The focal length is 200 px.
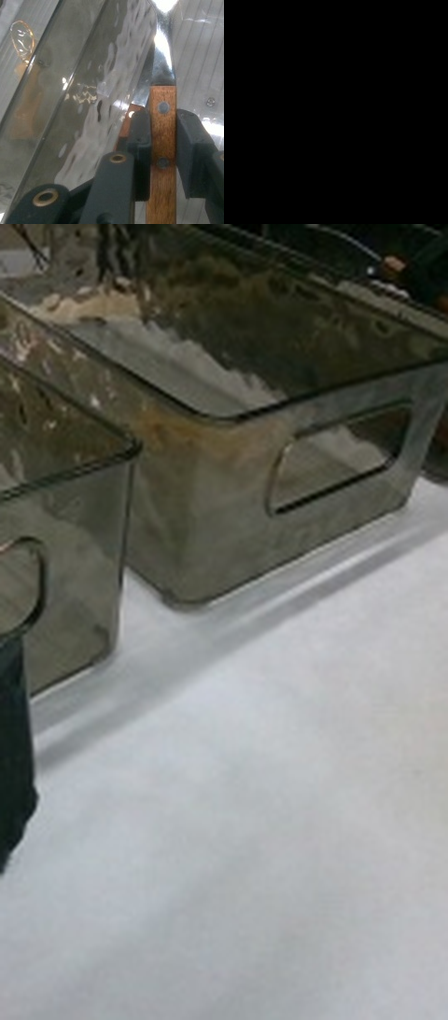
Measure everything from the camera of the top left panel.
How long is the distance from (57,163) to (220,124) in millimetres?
122

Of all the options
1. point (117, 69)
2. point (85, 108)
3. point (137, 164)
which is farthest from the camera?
point (117, 69)

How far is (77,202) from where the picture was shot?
0.211 feet

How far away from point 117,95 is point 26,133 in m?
0.07

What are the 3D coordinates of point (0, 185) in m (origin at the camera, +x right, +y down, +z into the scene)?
(-0.069, 0.046, 0.139)

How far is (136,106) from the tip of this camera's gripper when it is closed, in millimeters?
67

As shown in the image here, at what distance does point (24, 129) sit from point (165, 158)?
0.10 metres

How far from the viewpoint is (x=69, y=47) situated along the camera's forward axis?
15.7cm

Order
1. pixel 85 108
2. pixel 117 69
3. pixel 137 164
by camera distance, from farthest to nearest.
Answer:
pixel 117 69 → pixel 85 108 → pixel 137 164

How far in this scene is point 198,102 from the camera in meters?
0.16

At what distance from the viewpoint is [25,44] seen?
0.799 feet

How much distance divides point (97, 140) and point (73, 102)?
1.83 inches

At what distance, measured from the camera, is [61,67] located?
15.5cm

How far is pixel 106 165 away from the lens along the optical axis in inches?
2.60

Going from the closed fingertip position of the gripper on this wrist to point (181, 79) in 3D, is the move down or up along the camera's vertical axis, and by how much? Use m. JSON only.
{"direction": "up", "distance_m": 0.035}

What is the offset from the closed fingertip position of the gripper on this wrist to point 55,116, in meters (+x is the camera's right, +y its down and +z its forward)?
(-0.058, -0.004, 0.010)

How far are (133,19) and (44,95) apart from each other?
0.297 ft

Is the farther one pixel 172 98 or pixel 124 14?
pixel 124 14

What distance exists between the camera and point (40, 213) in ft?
0.17

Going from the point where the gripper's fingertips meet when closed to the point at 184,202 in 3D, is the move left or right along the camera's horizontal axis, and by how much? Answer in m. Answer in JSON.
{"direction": "right", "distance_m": 0.027}

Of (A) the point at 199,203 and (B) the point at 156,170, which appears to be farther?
(A) the point at 199,203

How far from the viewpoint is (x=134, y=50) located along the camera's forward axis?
17.4 centimetres

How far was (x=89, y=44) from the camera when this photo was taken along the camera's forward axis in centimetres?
12.6

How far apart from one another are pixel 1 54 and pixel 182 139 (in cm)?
25.8

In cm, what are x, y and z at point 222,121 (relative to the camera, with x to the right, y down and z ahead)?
(8.7, 0.8, 14.9)

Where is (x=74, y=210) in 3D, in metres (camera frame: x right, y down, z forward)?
(-0.011, 0.029, 0.063)
